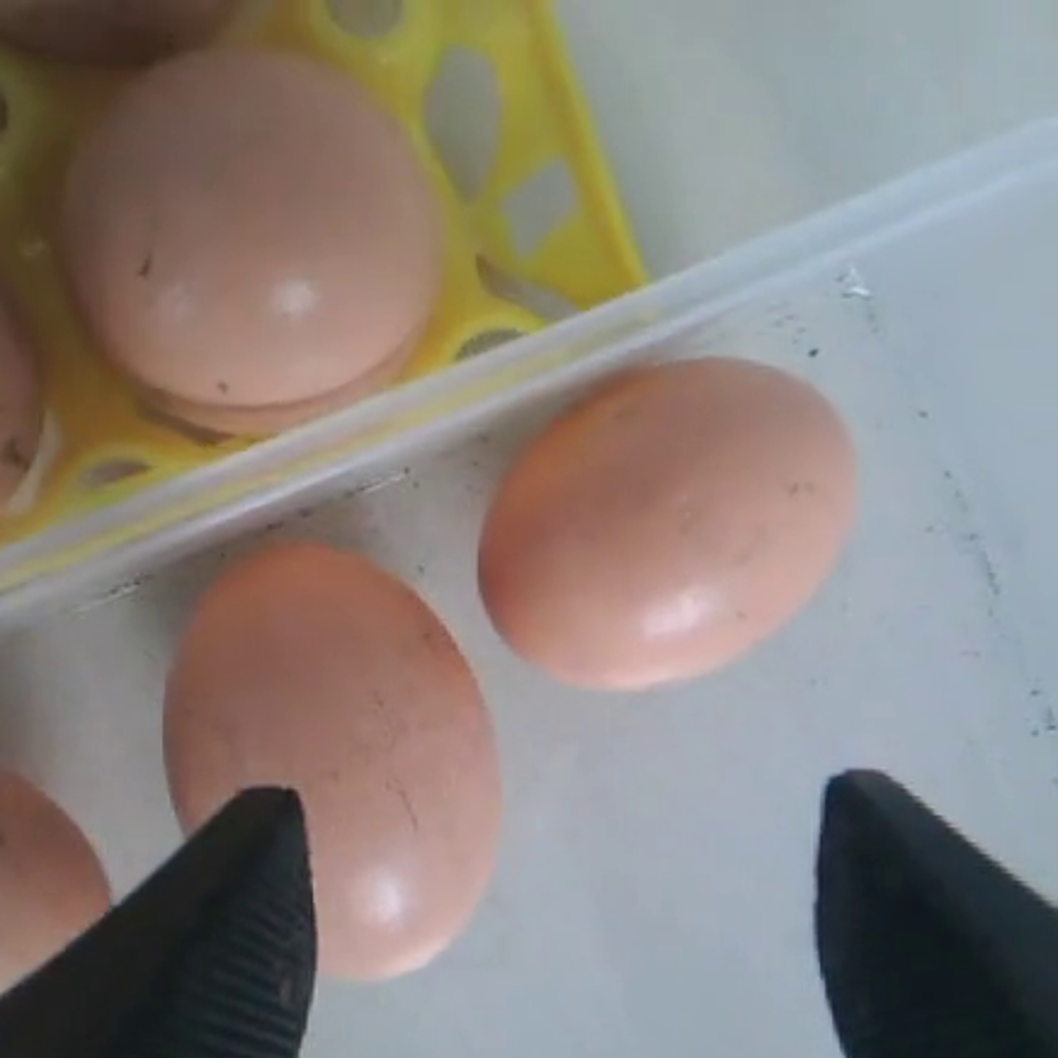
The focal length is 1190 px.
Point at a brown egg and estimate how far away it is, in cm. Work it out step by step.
Pixel: (321, 685)
Edge pixels: (200, 605), (479, 899)
Span in pixels = sqrt((479 - 200)**2 + (899 - 605)**2) = 405 px
True span ~ 5.3 cm
Distance from the camera = focal length * true span / span in pixels = 1190 * 5.3 / 405 = 15.6 cm
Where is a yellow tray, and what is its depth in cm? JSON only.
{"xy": [479, 78], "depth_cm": 17.0}
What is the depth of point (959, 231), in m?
0.213
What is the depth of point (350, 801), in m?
0.146
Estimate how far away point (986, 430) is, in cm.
21.4
